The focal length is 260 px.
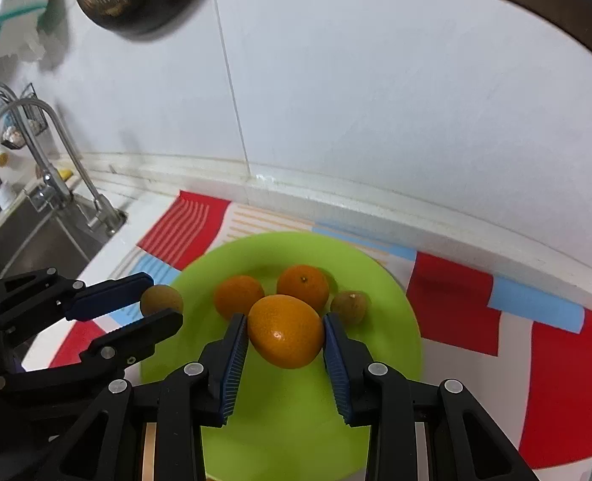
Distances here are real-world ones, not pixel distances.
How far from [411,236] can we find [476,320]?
9.9 centimetres

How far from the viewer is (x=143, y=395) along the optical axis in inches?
2.39

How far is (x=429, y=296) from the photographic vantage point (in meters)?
0.20

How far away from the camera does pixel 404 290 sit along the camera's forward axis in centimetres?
20.8

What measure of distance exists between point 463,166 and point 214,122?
0.765 feet

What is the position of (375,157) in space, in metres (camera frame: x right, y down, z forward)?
(0.066, -0.068, 0.201)

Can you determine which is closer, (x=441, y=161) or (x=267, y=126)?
(x=441, y=161)

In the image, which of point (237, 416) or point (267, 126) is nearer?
point (237, 416)

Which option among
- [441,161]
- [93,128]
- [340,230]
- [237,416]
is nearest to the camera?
[237,416]

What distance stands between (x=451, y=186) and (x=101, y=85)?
0.45 meters

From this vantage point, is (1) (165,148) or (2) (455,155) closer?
(2) (455,155)

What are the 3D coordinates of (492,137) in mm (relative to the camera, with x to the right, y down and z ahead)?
(143, -75, 139)

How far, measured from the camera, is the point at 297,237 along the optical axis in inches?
9.46

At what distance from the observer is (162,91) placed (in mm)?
229

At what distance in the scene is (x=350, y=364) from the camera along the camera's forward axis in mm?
81

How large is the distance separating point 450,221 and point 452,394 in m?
0.18

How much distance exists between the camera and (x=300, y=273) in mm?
192

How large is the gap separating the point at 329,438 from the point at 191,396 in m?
0.12

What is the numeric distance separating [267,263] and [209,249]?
0.237ft

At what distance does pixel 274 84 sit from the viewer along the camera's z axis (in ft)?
0.61

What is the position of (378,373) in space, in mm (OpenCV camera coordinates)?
(27, 42, 74)

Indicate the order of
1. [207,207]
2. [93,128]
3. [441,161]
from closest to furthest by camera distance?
1. [441,161]
2. [207,207]
3. [93,128]

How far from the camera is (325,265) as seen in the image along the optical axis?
0.729 ft
